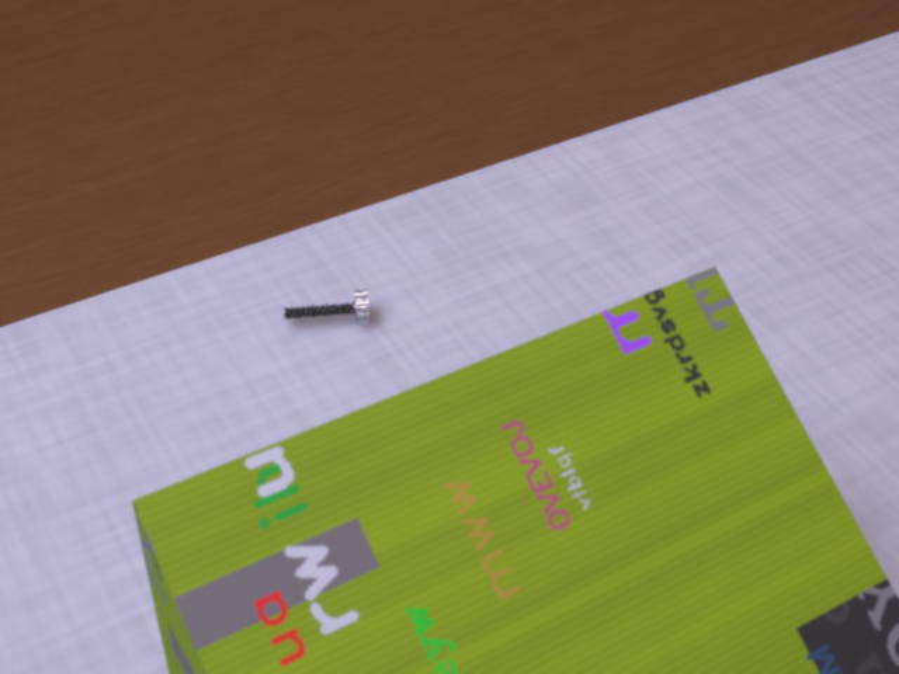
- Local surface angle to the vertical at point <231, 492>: 60°
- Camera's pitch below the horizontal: 43°
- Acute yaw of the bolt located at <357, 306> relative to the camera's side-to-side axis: 8°
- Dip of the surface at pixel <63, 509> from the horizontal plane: 0°
